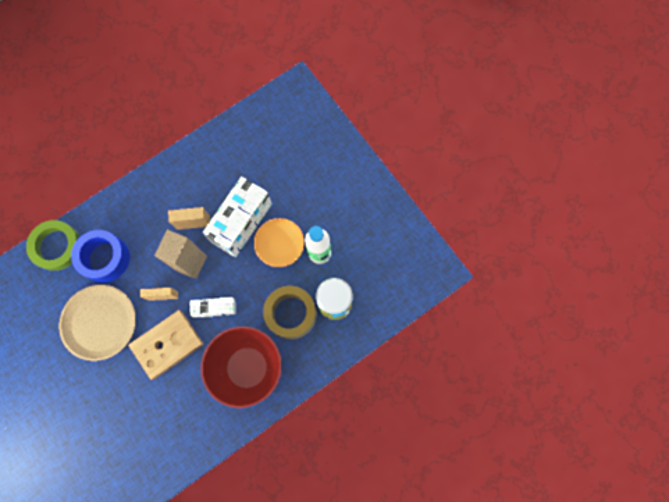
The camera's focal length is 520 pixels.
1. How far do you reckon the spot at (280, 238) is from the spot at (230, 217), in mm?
Around 128 mm.
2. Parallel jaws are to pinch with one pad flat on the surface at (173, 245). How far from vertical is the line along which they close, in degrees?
Around 1°.
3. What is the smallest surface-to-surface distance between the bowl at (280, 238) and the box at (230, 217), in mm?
Around 17 mm.
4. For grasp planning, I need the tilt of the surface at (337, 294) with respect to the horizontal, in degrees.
Around 0°.
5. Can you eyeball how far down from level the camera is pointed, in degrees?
Around 75°.
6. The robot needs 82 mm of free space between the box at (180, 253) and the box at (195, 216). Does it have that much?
No.
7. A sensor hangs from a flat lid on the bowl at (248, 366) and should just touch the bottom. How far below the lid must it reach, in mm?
Around 65 mm.
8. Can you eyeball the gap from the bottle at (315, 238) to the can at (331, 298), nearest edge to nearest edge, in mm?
Around 61 mm.
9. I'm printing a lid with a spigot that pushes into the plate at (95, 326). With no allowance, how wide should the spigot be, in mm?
Around 159 mm.
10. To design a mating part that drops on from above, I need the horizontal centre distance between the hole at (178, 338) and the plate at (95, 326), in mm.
Around 187 mm.
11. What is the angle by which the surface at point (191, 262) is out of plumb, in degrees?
Around 0°.
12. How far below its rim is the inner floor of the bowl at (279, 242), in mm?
Around 29 mm.
